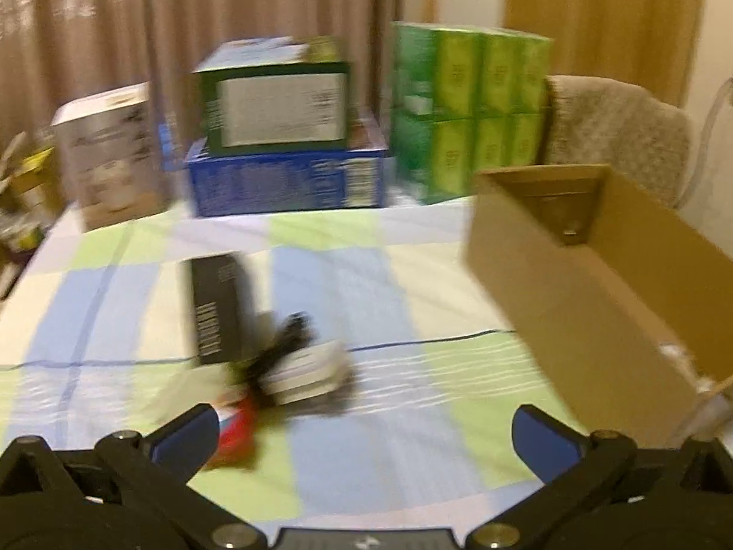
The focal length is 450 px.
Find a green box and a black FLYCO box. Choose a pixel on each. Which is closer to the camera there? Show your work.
Green box: pixel (437, 60), depth ≈ 52.5 cm
Black FLYCO box: pixel (224, 322), depth ≈ 30.7 cm
Depths: 30.7 < 52.5
Closer to the camera: black FLYCO box
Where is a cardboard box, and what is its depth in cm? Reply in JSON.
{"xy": [607, 311], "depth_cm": 31.1}
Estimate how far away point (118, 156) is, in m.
0.536
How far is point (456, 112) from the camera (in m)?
0.588
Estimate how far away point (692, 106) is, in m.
0.750
